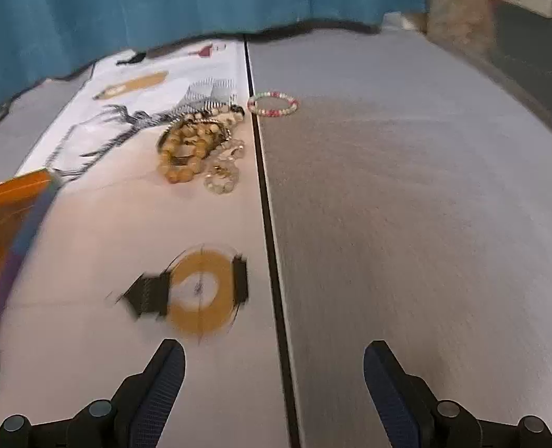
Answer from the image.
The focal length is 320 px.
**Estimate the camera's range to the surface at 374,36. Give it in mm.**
~511 mm.

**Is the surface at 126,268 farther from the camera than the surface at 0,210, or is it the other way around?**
The surface at 0,210.

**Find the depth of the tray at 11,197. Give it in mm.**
~276 mm.

